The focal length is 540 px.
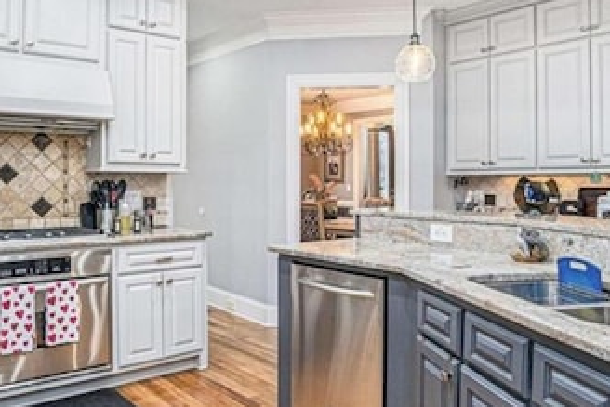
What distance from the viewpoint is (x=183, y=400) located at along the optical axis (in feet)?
10.7

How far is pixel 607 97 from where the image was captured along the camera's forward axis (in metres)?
3.93

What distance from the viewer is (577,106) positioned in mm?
4080

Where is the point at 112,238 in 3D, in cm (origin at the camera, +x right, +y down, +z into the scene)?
(-119, 21, 333)

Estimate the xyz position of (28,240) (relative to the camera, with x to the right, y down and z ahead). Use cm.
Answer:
(-160, 21, 313)

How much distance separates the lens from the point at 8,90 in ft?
10.1

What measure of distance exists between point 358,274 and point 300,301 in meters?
0.43

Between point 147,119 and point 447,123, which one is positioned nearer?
point 147,119

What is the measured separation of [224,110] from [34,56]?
239 centimetres

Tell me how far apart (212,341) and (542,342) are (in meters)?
3.36

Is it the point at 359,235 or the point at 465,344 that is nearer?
the point at 465,344

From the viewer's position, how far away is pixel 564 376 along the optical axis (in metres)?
1.41

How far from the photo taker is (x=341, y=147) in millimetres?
9074

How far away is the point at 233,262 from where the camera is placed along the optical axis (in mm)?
5416

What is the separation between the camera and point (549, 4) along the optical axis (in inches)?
165

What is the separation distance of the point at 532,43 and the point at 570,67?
37 centimetres

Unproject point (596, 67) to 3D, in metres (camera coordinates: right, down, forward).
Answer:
(2.11, -0.99, 3.97)

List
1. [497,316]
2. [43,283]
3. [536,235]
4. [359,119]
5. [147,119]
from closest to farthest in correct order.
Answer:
[497,316] → [536,235] → [43,283] → [147,119] → [359,119]

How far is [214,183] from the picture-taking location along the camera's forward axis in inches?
223

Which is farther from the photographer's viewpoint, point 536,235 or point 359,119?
point 359,119

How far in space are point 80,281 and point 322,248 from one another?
145 cm

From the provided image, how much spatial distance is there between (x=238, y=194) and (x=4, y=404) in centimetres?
278

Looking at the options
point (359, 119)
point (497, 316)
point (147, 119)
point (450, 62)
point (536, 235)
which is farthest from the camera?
point (359, 119)
